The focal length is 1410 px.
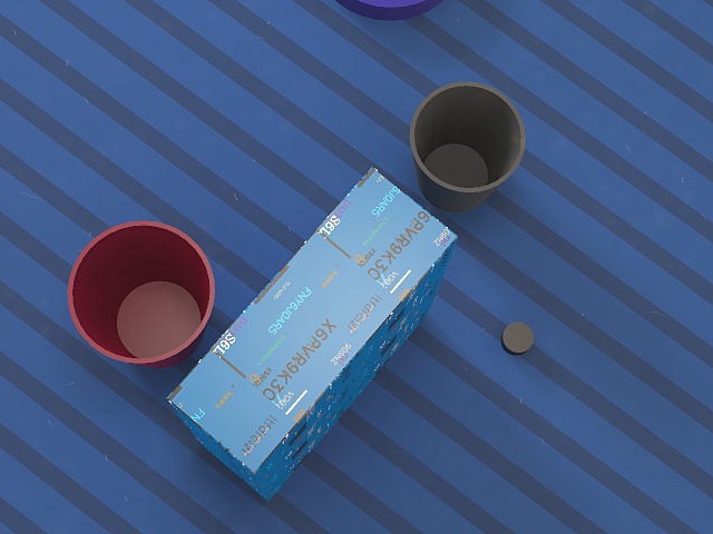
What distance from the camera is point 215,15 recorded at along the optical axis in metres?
1.033

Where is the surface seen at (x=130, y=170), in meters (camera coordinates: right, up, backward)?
(-0.160, 0.068, -1.005)

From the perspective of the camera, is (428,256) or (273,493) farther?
(273,493)

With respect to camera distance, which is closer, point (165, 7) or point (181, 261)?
point (181, 261)

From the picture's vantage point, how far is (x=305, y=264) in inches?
30.14

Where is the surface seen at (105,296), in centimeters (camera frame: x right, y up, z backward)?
(-16.7, -2.0, -94.3)

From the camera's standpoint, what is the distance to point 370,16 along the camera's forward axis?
3.387 feet

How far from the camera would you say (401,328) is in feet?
2.898

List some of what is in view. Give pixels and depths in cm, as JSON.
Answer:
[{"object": "box", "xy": [316, 334], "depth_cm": 75.7}, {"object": "cup", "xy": [142, 294], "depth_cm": 98.1}, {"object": "cap", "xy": [517, 338], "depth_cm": 97.1}]

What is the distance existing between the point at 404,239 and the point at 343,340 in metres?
0.065

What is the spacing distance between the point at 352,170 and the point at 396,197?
0.237 m

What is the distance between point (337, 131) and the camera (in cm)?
101.6

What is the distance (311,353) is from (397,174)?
284mm

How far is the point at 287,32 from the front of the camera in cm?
103.2

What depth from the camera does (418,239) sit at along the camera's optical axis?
770mm

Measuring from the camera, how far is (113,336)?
0.953 metres

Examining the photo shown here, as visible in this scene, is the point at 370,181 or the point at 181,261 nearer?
the point at 370,181

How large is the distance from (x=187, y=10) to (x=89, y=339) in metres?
0.286
